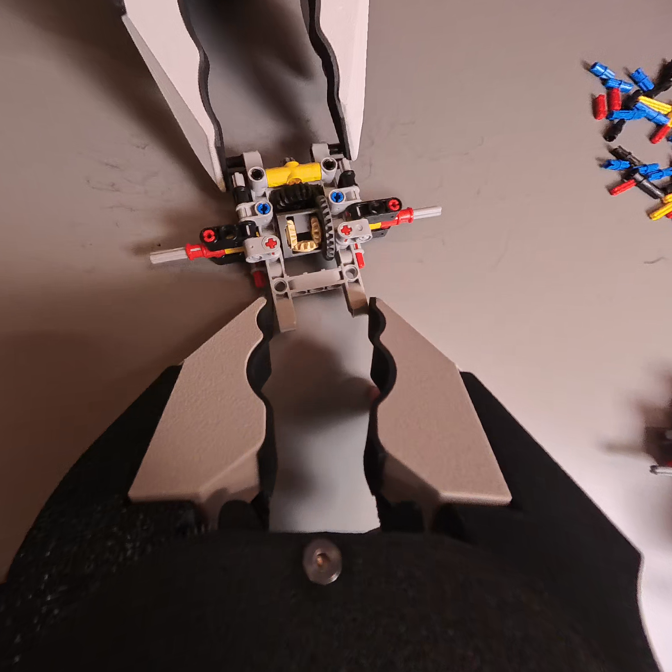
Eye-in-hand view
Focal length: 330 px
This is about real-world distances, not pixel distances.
Operator: how far apart pixel column 260, row 118 and pixel column 362, row 94
Robot: 6.0 centimeters
Operator: What is the Euclidean distance between pixel column 7, row 264 and pixel column 620, row 46?
Robot: 38.2 centimeters
Operator: How far from pixel column 398, row 368 is pixel column 623, row 417?
Robot: 16.5 centimeters
Operator: Which of pixel column 458, row 137 and pixel column 7, row 264 is at the front, depth-wise?
Robot: pixel column 7, row 264
